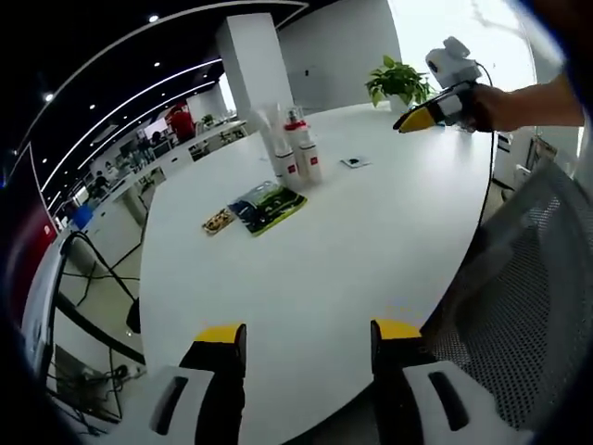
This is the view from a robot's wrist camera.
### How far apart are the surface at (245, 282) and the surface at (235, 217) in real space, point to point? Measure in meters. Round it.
About 0.16 meters.

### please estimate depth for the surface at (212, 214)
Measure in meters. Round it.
0.38 meters.

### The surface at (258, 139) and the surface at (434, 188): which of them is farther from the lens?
I think the surface at (258, 139).

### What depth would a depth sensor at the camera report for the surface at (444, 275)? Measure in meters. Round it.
0.18 meters or so.

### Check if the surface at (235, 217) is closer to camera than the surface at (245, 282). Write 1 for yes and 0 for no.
0

